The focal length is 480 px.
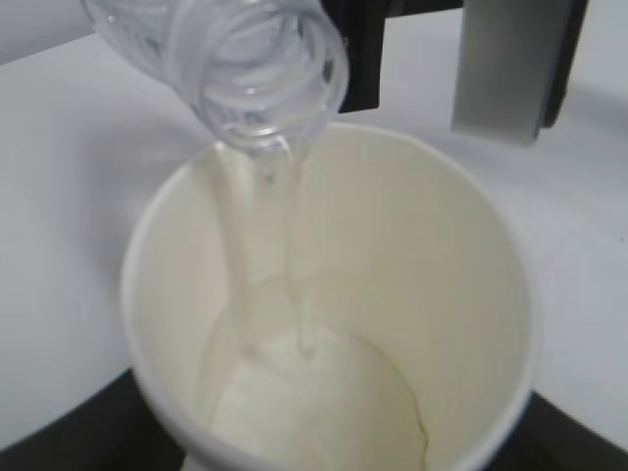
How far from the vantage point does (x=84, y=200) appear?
0.862 feet

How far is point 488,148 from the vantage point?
12.41 inches

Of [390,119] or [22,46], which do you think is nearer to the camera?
[390,119]

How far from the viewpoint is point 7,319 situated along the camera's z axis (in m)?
0.208

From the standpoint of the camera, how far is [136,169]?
0.284 metres

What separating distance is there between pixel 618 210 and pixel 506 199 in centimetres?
6.2

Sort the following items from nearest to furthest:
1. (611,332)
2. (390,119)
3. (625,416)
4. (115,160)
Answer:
(625,416) < (611,332) < (115,160) < (390,119)

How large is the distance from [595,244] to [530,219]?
0.110ft

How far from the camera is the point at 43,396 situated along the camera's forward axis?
18.4cm

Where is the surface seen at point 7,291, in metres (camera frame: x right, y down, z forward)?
(-0.138, 0.033, 0.218)

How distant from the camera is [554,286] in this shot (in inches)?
9.25

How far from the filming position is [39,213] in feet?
0.836

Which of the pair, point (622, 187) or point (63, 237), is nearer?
point (63, 237)

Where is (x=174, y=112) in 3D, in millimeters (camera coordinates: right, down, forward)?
(-95, -73, 328)

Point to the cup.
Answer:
[422,295]

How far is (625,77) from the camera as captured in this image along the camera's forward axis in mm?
395

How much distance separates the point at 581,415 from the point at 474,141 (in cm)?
18.3

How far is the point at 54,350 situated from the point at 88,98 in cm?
20.1
